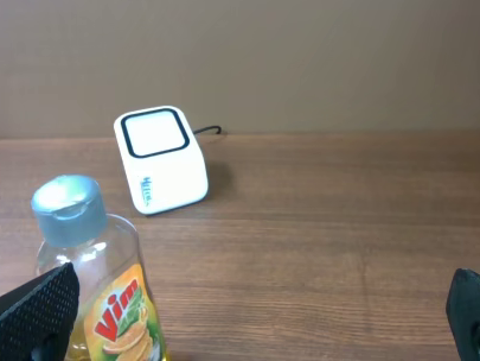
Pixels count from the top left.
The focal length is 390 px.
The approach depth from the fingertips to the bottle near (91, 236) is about 0.082 m.
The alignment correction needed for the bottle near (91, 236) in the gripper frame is 0.085 m to the left and 0.049 m down.
